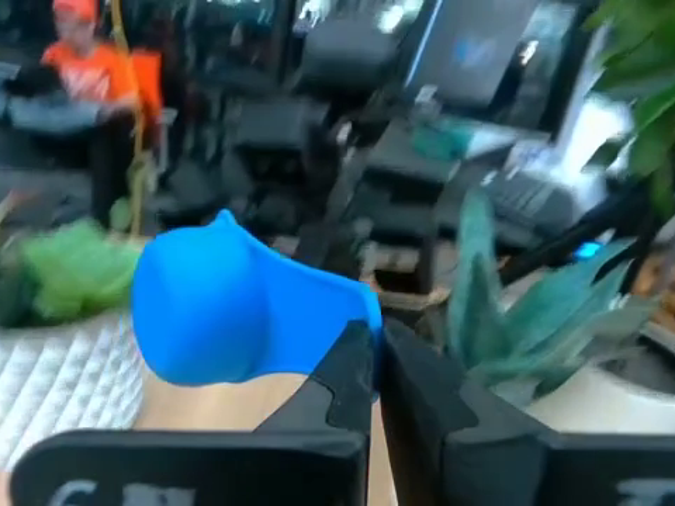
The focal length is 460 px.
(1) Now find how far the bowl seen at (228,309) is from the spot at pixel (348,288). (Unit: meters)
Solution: 0.035m
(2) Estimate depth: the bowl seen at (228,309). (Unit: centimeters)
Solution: 12.5cm
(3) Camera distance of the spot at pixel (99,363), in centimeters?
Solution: 31.9cm
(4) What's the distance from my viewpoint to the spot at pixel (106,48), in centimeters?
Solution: 218.6cm
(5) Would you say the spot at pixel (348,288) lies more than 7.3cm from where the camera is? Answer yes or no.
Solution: yes
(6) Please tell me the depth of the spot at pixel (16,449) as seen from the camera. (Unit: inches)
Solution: 12.5in
